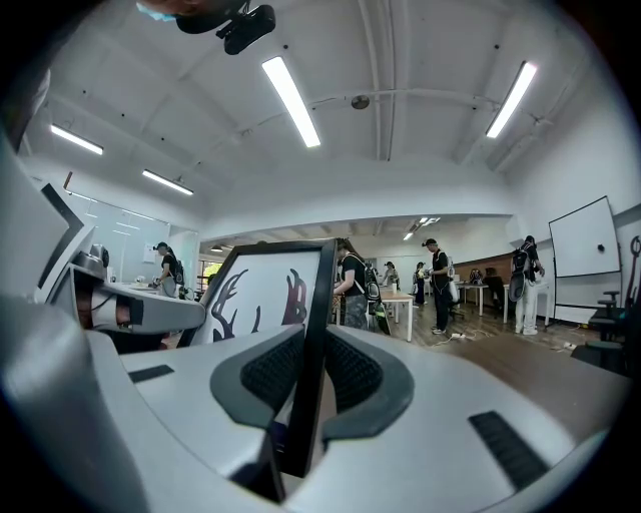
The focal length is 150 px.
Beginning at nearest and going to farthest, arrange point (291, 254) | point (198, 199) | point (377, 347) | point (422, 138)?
point (377, 347) → point (291, 254) → point (422, 138) → point (198, 199)

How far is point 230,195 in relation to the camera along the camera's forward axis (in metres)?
3.711

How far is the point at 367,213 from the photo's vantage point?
2.586 meters

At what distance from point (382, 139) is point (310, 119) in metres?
1.503

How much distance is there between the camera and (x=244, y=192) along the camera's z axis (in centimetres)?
353.3

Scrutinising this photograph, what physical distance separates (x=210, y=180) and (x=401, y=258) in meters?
6.186

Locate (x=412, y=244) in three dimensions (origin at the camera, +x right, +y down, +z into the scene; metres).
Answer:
(3.167, -0.269, 4.642)

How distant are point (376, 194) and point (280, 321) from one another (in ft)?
9.509

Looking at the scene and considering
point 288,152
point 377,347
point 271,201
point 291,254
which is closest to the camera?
point 377,347

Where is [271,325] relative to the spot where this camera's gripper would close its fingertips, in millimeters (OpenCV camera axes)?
(-34, 11, 17)

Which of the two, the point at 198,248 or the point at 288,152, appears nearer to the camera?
the point at 288,152

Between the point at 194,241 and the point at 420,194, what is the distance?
589.2 centimetres

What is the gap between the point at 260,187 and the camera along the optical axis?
11.069 feet

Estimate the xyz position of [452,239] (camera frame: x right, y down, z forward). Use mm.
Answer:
(3928, -381, 3594)

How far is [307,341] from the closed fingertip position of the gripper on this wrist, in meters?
0.015

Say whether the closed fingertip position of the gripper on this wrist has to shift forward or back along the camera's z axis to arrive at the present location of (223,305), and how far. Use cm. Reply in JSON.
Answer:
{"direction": "forward", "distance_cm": 3.3}

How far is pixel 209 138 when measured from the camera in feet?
6.904

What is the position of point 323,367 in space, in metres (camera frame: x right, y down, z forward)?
(0.003, 0.085, 0.096)

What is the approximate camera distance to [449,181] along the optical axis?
2151 millimetres

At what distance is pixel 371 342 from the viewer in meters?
0.077

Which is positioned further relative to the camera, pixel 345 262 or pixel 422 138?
pixel 422 138

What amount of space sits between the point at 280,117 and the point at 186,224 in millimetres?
3910

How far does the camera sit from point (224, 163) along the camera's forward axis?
112.42 inches

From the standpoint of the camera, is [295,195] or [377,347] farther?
[295,195]

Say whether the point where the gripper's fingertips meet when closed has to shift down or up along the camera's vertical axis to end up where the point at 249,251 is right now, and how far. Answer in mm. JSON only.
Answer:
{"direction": "up", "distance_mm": 54}

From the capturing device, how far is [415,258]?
15.016 feet

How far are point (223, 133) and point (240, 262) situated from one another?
3.330 metres
